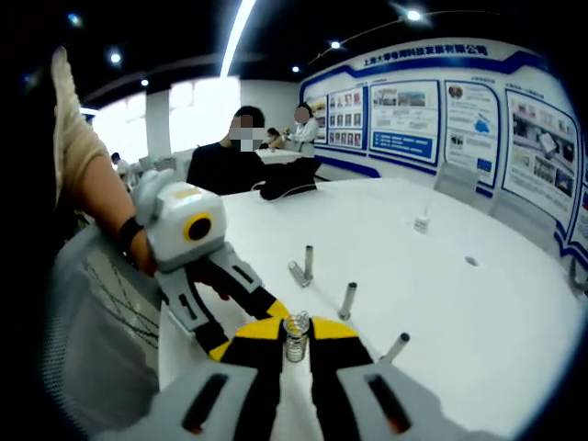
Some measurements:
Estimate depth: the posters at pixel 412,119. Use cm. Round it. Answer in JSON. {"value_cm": 179}
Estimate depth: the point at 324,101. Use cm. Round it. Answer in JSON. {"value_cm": 332}
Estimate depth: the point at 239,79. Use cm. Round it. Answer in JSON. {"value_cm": 346}
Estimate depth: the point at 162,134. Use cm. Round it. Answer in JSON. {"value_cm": 325}
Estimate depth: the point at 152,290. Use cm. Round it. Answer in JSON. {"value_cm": 24}
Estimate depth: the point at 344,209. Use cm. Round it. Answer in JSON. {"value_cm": 57}
